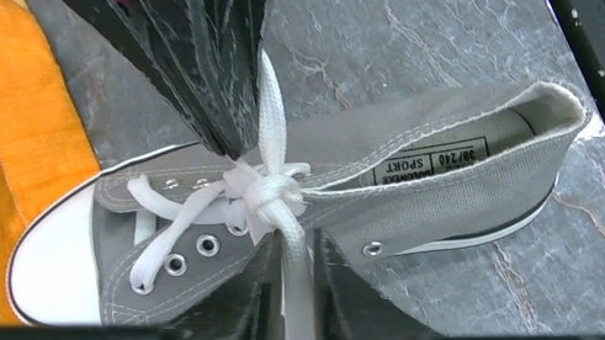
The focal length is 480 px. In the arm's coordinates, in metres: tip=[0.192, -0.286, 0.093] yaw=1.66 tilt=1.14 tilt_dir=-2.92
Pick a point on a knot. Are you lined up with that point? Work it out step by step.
Knot: at (263, 187)
Going straight down, the gripper lands at: (297, 243)
Offset right in the picture ≈ -0.009 m
Offset up in the picture ≈ 0.017 m
Picture right, in the arm's axes = (cos(yaw), sin(yaw)) = (cos(1.66), sin(1.66)) = (-0.089, 0.996)
Picture up, in the arm's axes = (-sin(yaw), cos(yaw)) = (-0.996, -0.089)
Move = offset right × picture right + offset up × picture up = -0.009 × (-0.089, 0.996) + 0.017 × (-0.996, -0.089) = (-0.016, -0.010) m
Target = tip + move = (0.192, -0.286) + (-0.016, -0.010) = (0.176, -0.296) m
Distance to move = √((-0.016)² + (-0.010)²) = 0.019 m
Lined up (within 0.02 m)? 0.019 < 0.02, so yes
